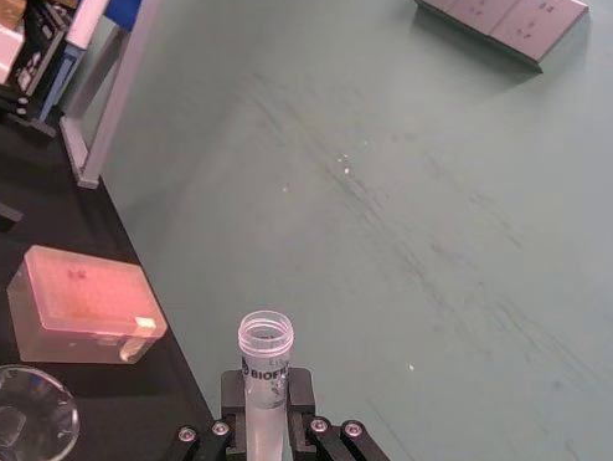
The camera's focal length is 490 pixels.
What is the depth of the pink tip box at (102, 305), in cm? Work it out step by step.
True span ~ 12.7 cm
Opposite edges: (10, 303), (159, 307)
Span in the image = sqrt((159 - 10)**2 + (307 - 303)**2) = 149 px
Distance = focal length * true span / span in the image = 490 * 12.7 / 149 = 41.8 cm
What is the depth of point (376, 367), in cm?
74.2
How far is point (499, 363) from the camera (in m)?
0.633
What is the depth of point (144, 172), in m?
1.237
